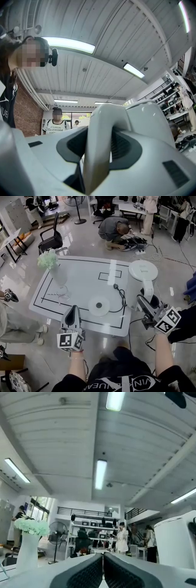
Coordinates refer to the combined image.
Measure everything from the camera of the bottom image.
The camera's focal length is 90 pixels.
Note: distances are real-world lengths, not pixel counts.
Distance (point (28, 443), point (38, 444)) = 0.28 m
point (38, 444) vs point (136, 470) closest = point (38, 444)
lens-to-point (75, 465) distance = 2.66 m
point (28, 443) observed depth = 1.96 m
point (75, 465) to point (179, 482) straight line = 3.51 m
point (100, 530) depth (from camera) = 3.20 m
